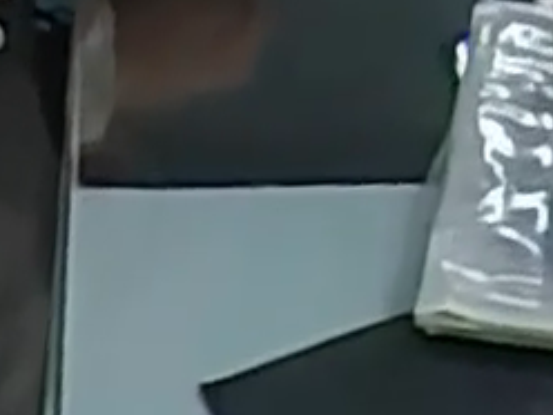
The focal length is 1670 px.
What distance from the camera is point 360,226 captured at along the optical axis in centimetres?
53.8

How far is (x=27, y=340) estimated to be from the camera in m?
0.98

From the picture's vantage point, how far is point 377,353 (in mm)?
447

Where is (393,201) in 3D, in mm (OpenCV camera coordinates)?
(37, -2, 530)

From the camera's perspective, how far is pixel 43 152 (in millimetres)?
913

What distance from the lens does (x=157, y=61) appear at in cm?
74.0

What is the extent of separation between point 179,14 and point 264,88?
0.08 meters

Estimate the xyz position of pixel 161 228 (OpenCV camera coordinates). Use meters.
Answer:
(-0.037, 0.007, 0.534)

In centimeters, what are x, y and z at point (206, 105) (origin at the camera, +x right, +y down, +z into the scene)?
(-3.2, -4.6, 76.3)

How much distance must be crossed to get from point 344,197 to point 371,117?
0.29 m

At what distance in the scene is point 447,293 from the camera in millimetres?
443

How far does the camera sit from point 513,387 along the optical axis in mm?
444

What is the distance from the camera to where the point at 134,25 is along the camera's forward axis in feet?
2.35

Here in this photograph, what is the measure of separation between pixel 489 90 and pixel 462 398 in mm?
143

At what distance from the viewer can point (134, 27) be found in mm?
720
